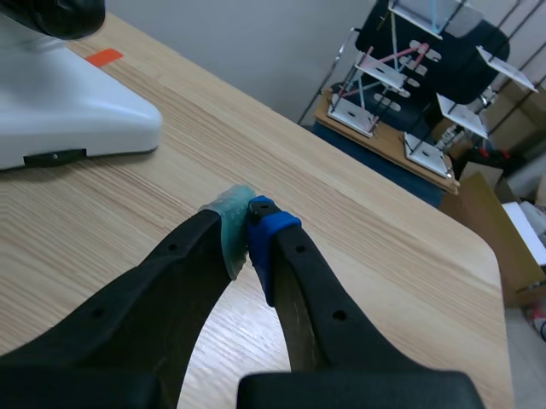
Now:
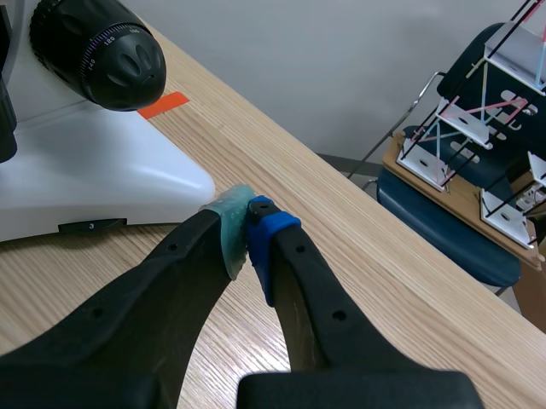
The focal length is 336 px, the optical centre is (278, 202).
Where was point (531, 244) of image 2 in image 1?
[448, 174]
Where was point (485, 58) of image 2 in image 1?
[390, 9]
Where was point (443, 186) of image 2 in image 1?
[370, 132]
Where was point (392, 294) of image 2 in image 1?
[327, 197]
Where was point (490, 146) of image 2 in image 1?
[408, 94]
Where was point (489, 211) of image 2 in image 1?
[411, 150]
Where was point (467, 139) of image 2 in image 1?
[385, 88]
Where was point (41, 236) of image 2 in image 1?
[6, 173]
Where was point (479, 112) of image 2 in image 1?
[392, 61]
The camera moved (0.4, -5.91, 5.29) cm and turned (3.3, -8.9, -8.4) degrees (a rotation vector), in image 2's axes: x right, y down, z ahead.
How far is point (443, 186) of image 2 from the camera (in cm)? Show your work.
Match in image 1: (370, 132)
Lens distortion: small
With the camera's turn undone = (370, 132) rotated by (-3.3, 8.9, 8.4) degrees = (436, 167)
Shift in y = 167 - 186 = -19 px
Pixels from centre = 167 - 202 = -35 px
Depth = (focal length × move down - pixels from centre × move ahead) / shift = (336 × (-5.91) - (-35) × 5.29) / (-19) = (-1985.76 - (-185.15)) / (-19) = -1800.61 / (-19) = 94.8 cm
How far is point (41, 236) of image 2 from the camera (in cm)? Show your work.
Match in image 1: (6, 173)
Lens distortion: small
With the camera's turn undone = (6, 173) rotated by (-3.3, 8.9, 8.4) degrees = (89, 163)
Shift in y = 163 - 236 = -73 px
Pixels from centre = 163 - 202 = -39 px
Depth = (focal length × move down - pixels from centre × move ahead) / shift = (336 × (-5.91) - (-39) × 5.29) / (-73) = (-1985.76 - (-206.31)) / (-73) = -1779.45 / (-73) = 24.4 cm
